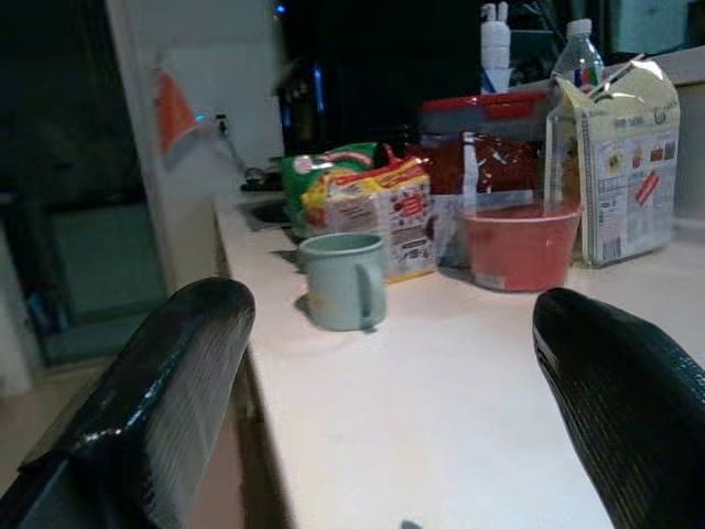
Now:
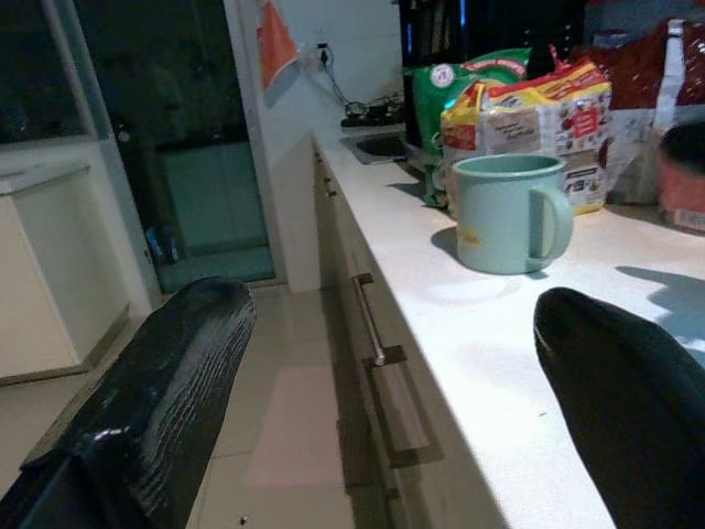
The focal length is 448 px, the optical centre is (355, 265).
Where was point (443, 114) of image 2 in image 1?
[303, 196]
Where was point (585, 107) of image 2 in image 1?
[410, 194]
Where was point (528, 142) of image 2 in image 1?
[368, 221]
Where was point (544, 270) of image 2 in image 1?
[376, 326]
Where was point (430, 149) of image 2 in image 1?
[298, 223]
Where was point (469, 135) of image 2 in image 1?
[320, 216]
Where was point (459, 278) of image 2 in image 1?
[309, 336]
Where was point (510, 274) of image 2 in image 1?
[349, 331]
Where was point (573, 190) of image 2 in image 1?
[409, 257]
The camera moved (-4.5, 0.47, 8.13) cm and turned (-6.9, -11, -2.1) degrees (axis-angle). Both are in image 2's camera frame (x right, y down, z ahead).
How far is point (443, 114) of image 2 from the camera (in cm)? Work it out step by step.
In image 1: (303, 196)
Lens distortion: small
Corrected for the turn = (303, 196) rotated by (6.9, 11, 2.1) degrees = (393, 139)
Parallax in x = 393 - 443 = -50 px
Pixels from centre = 393 - 355 = 38 px
Depth = (focal length × move right - pixels from centre × move ahead) / parallax = (448 × (-4.5) - 38 × 8.13) / (-50) = (-2016 - 308.94) / (-50) = -2324.94 / (-50) = 46.5 cm
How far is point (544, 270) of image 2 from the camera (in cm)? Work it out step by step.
In image 1: (376, 326)
Lens distortion: small
Corrected for the turn = (376, 326) rotated by (6.9, 11, 2.1) degrees = (462, 275)
Parallax in x = 462 - 544 = -82 px
Pixels from centre = 462 - 355 = 107 px
Depth = (focal length × move right - pixels from centre × move ahead) / parallax = (448 × (-4.5) - 107 × 8.13) / (-82) = (-2016 - 869.91) / (-82) = -2885.91 / (-82) = 35.2 cm
